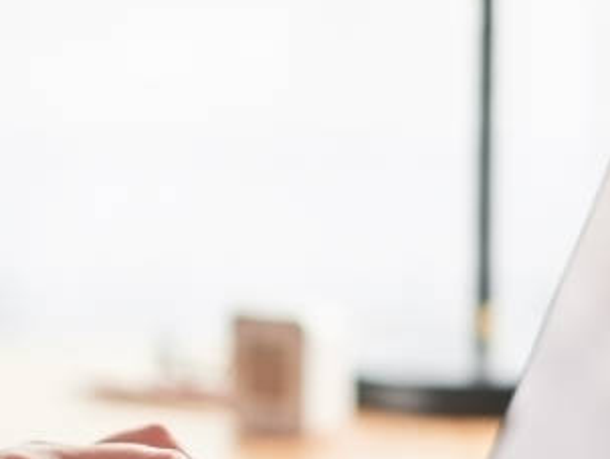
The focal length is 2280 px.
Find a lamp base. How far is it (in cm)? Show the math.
Location: (435, 397)
Edge pixels: (356, 393), (512, 397)
Size in pixels = √((512 − 356)² + (397 − 393)²) = 156 px
Real size ≈ 10.2 cm
Depth = focal length × real size / size in pixels = 2280 × 10.2 / 156 = 149.1 cm
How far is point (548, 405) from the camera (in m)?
1.010
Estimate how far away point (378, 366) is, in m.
1.554
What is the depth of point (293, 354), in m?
1.451
